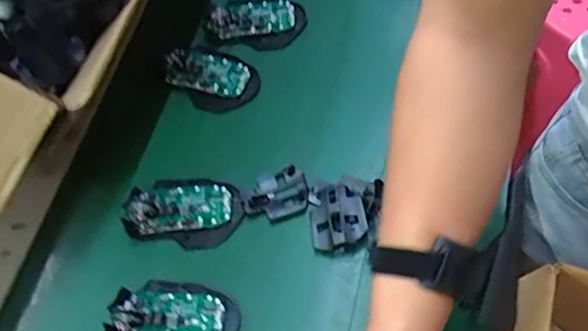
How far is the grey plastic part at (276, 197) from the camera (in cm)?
55.0
